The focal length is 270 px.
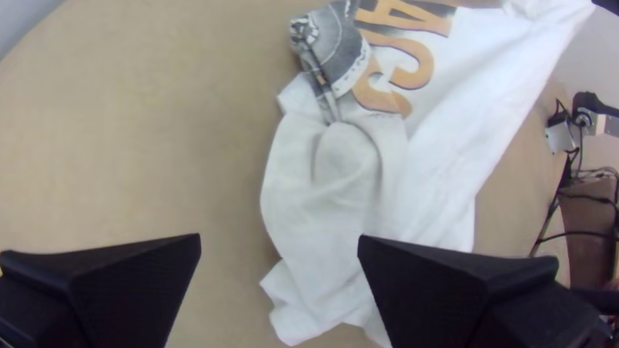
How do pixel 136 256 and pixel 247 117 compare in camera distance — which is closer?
pixel 136 256

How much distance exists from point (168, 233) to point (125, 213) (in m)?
0.049

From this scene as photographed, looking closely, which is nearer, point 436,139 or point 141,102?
point 436,139

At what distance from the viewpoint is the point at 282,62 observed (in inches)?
10.76

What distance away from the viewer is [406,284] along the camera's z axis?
0.075 m

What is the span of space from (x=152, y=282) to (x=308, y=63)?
0.671ft

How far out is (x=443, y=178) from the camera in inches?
7.00

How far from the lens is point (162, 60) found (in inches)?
9.61

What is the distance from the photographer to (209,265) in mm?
224

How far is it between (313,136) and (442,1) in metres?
0.405

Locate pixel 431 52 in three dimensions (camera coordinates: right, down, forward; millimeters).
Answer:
(115, -111, 214)

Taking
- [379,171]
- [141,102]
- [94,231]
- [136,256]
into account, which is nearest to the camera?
[136,256]

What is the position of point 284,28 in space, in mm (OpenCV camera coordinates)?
(-26, -170, 282)

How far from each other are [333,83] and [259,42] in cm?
12.1

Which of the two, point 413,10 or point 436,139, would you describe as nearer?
point 436,139

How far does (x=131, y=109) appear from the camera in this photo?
229 millimetres

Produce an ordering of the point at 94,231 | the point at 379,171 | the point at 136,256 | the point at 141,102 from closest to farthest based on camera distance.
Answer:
the point at 136,256 → the point at 379,171 → the point at 94,231 → the point at 141,102

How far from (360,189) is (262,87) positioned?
155 millimetres

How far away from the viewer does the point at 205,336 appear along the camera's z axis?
0.691 feet

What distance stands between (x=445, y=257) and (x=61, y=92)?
1.249ft

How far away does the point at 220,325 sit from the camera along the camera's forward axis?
216mm

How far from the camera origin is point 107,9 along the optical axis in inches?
9.31

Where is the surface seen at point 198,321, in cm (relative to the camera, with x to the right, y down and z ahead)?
(-10.1, 14.0, 21.2)
